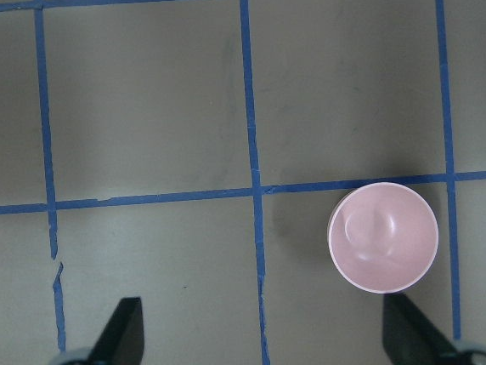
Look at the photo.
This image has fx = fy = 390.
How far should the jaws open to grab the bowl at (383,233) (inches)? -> 4.6
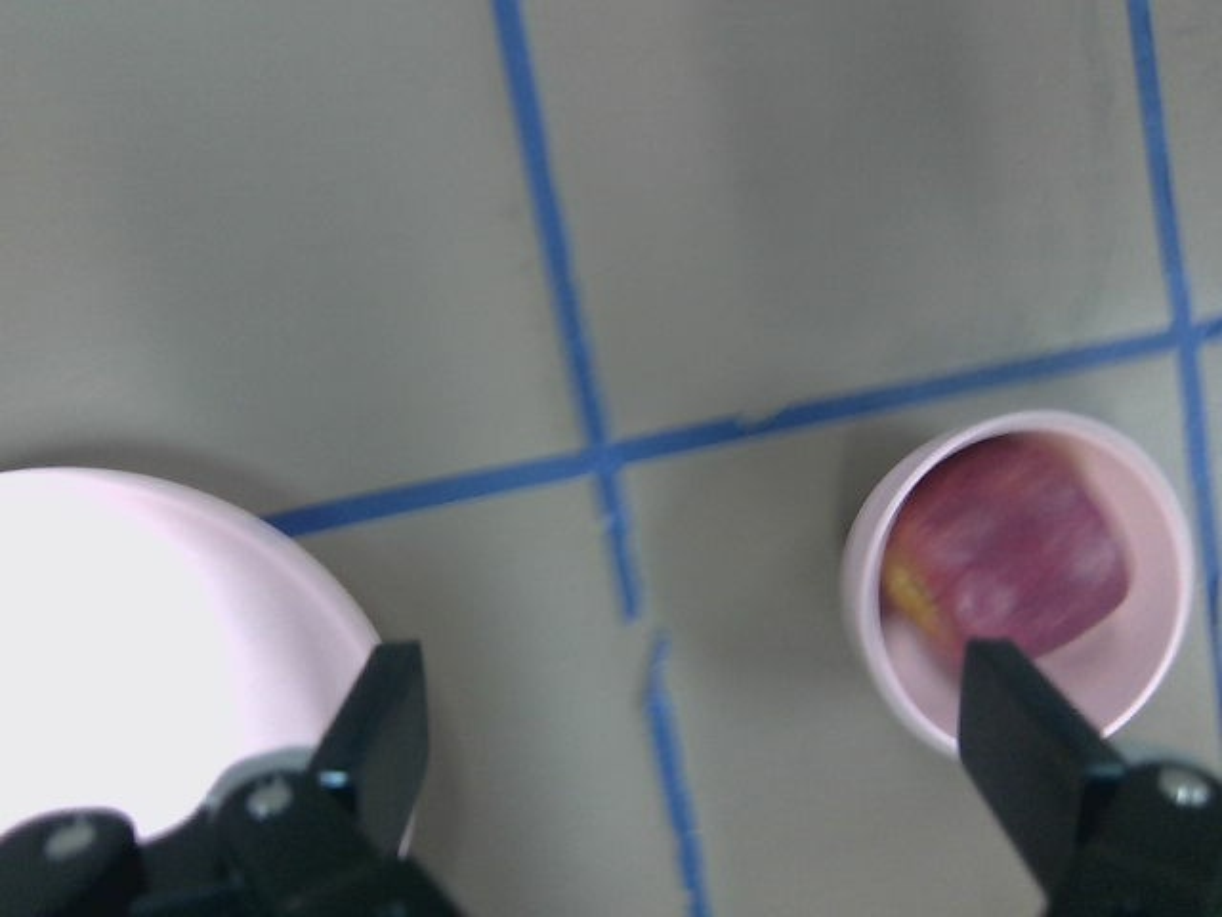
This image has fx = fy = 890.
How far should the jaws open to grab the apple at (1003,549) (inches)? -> 2.8
